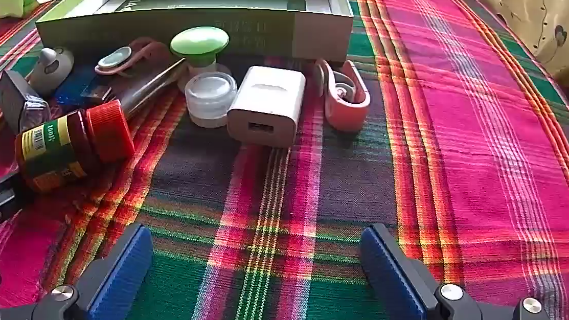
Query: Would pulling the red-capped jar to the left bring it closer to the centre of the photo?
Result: No
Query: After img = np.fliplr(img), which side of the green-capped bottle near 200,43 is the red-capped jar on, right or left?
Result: Right
